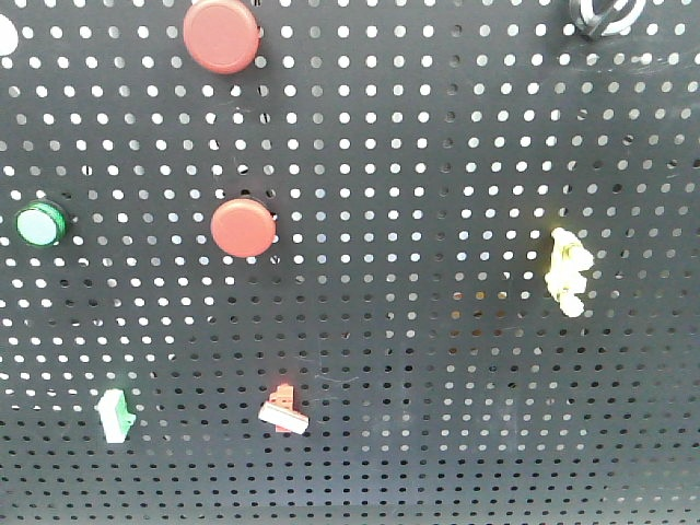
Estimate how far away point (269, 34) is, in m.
0.301
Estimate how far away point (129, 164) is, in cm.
33.3
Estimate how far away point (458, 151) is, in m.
0.332
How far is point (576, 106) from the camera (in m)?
0.323
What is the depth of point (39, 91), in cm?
31.1
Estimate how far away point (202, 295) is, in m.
0.371
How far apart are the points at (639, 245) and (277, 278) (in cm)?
24.7
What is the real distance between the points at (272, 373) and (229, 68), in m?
0.222
